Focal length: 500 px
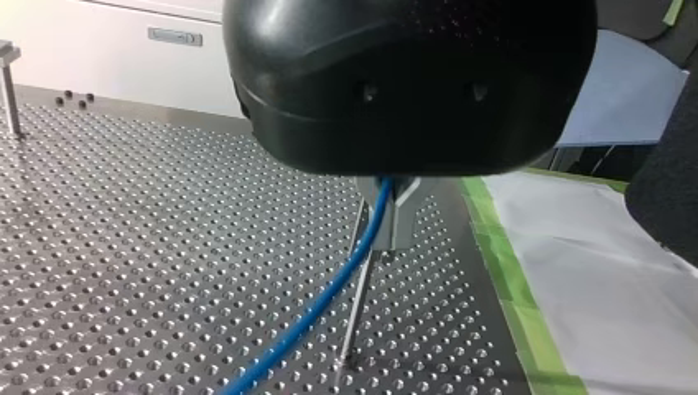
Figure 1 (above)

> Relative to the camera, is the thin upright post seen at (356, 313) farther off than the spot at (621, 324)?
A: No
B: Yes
A
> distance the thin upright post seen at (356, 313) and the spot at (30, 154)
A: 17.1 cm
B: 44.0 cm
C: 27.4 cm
B
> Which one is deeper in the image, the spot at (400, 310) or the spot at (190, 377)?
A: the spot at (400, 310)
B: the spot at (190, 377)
A
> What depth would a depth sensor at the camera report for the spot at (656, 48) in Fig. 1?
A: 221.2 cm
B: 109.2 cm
B
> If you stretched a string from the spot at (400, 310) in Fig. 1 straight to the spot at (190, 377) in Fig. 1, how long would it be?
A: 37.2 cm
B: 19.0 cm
B
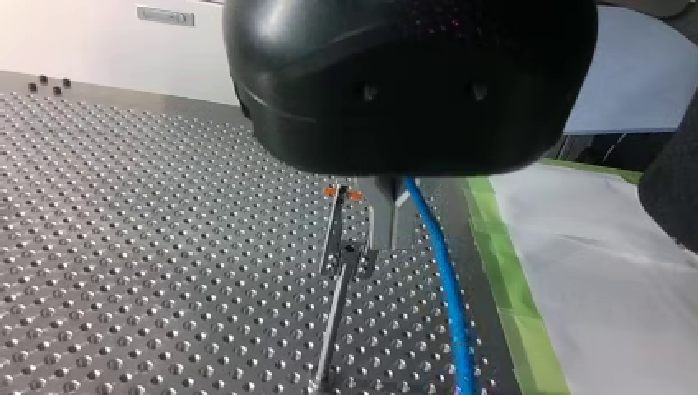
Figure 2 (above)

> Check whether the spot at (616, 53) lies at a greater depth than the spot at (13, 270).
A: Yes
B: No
A
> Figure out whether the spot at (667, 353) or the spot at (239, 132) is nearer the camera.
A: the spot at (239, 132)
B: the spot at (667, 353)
B
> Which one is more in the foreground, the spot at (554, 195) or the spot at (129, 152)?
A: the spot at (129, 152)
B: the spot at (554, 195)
A
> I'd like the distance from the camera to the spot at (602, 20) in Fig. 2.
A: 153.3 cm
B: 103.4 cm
B
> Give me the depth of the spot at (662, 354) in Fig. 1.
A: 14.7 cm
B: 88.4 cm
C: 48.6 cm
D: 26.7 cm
C
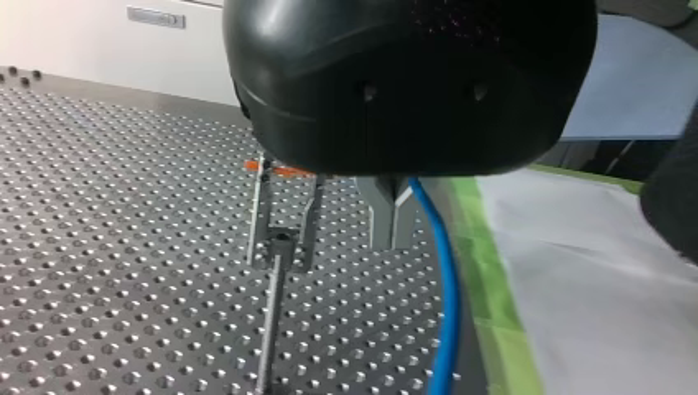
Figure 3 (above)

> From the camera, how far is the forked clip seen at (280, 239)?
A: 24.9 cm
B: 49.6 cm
A
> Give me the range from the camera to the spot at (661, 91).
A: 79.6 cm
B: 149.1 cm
A
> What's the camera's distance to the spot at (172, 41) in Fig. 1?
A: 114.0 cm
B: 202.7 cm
A
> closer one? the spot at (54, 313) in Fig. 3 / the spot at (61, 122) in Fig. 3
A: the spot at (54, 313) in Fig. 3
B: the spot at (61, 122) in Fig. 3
A
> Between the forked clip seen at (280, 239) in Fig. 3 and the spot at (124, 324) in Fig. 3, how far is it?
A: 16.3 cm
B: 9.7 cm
A
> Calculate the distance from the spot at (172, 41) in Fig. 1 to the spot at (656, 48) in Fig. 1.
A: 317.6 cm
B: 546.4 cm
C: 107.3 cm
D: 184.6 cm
C
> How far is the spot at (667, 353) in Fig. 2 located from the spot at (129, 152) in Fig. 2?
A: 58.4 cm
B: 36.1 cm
A
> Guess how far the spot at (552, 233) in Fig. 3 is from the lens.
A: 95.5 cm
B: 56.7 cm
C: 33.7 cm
B
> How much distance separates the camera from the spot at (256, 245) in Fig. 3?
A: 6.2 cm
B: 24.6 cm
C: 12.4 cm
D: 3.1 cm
B
